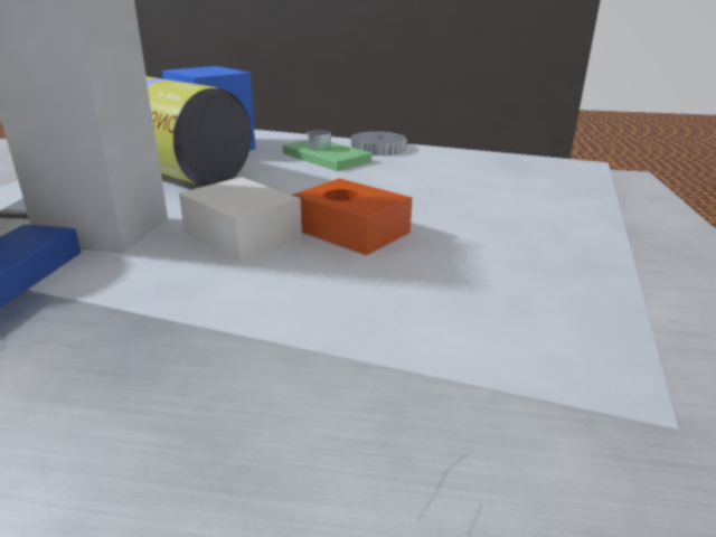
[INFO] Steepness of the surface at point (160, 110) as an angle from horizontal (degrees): 52°
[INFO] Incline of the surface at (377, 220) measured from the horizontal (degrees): 89°
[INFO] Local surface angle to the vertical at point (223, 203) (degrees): 90°
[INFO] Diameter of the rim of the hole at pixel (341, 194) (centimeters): 2.3 cm
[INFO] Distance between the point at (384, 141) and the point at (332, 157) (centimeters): 6.8 cm
